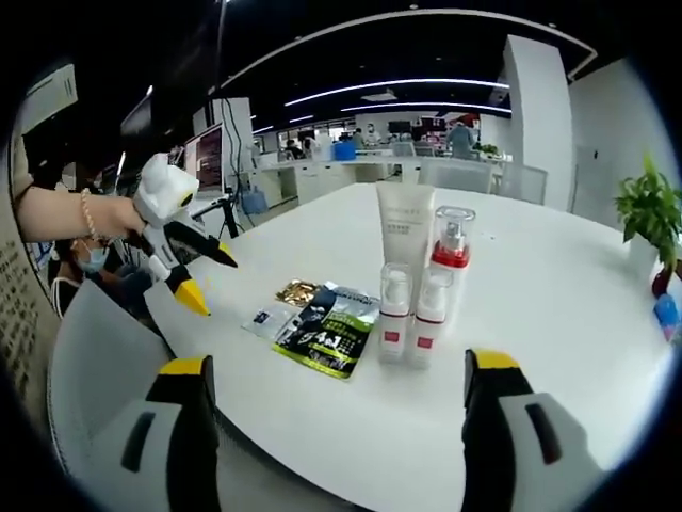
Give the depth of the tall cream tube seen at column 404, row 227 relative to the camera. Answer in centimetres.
22.0 centimetres

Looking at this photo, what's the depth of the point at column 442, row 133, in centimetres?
381.8 centimetres

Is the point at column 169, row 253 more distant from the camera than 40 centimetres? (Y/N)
N

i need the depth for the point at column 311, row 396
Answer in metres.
0.207 metres

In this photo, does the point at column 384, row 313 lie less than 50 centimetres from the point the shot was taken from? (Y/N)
Y

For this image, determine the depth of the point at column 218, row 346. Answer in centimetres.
27.6 centimetres

